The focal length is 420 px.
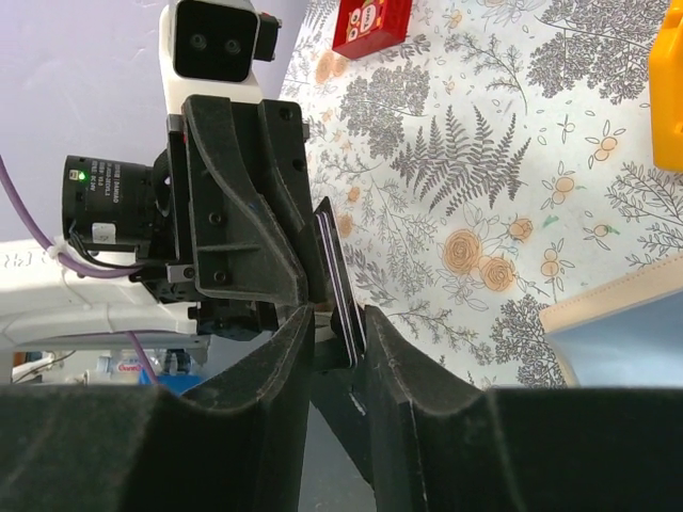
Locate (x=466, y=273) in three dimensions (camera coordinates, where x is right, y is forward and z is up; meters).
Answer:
(0.106, 0.357, -0.011)

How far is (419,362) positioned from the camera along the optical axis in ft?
0.306

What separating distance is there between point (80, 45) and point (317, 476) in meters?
0.639

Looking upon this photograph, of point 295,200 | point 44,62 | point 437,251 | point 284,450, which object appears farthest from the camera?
point 44,62

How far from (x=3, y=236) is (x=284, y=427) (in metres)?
0.713

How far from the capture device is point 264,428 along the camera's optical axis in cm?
5.4

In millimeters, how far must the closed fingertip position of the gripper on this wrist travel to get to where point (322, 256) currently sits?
27

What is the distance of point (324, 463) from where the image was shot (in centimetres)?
48.5

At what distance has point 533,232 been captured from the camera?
1.028 feet

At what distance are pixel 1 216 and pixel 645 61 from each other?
75.5cm

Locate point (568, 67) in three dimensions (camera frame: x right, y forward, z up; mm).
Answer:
(166, 304, 142)

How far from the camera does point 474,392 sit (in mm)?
75

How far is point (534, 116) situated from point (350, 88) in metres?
0.270

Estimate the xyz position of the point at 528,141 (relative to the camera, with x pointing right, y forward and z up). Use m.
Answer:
(0.145, 0.324, 0.093)

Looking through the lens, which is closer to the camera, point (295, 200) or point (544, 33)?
point (295, 200)

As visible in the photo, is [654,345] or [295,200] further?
[654,345]

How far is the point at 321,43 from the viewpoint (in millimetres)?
598

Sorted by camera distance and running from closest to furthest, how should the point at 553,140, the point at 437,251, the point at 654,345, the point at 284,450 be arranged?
the point at 284,450, the point at 654,345, the point at 553,140, the point at 437,251

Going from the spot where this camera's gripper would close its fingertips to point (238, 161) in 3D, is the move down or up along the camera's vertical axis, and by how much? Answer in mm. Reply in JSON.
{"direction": "up", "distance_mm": 67}

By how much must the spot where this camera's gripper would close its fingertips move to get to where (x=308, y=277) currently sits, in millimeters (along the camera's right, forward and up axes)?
(-12, 16, 13)

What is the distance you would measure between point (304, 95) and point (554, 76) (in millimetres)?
392

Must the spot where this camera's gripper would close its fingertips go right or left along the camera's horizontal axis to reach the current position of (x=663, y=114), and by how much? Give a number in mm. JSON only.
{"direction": "right", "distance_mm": 162}

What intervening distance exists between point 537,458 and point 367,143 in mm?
482

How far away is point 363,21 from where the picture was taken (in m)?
0.482

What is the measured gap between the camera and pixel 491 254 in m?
0.339

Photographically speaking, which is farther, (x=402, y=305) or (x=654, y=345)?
(x=402, y=305)

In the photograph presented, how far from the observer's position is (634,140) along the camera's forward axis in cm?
26.5
